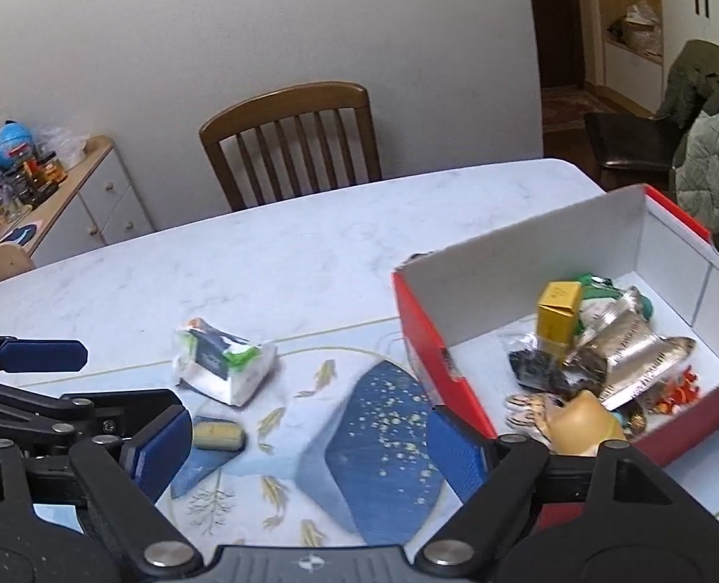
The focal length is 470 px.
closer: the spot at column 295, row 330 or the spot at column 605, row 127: The spot at column 295, row 330.
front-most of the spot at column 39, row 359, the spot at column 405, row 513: The spot at column 39, row 359.
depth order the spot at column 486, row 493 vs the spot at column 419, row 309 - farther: The spot at column 419, row 309.
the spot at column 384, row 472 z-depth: 36 centimetres.
